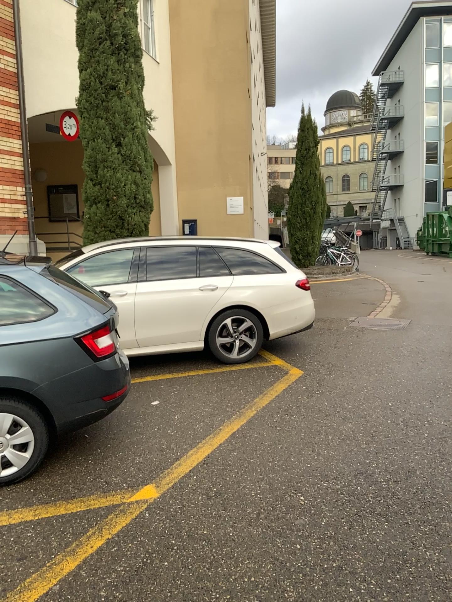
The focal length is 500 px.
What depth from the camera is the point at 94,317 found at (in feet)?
11.9

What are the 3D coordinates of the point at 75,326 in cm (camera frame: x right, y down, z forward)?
(-103, 22, 344)

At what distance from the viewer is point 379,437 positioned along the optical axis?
3705mm

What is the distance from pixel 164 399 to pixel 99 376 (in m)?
1.23

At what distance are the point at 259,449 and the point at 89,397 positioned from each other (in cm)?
125

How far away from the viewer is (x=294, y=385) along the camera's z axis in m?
4.82

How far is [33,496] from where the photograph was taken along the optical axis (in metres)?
3.06

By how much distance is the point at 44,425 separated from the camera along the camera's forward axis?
3.33 meters

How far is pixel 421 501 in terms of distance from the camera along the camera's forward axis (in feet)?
9.45

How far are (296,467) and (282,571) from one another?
980mm

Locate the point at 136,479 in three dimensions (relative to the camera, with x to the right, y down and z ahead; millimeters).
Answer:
(-562, 1179, 3197)

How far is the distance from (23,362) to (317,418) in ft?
7.53

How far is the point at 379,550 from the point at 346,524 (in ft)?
0.79

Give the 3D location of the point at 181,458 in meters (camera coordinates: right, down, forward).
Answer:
(-0.30, 1.14, 3.47)

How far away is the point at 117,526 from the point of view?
8.93ft

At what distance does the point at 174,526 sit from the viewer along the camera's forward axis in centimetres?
271

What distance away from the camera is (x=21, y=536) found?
2.66m

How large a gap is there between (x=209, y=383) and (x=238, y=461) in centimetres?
157
